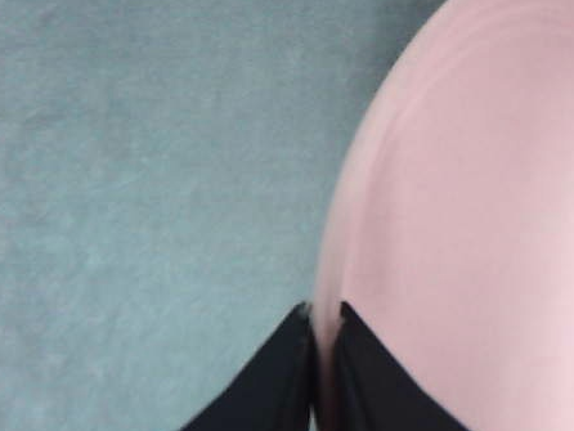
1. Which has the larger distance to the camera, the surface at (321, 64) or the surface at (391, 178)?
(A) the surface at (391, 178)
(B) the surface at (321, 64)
B
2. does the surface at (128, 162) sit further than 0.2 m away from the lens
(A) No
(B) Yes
B
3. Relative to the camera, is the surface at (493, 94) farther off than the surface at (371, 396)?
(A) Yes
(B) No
A
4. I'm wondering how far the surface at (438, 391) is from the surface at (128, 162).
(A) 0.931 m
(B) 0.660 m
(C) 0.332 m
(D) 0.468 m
C
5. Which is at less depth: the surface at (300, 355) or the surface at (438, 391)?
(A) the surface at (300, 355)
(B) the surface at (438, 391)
A
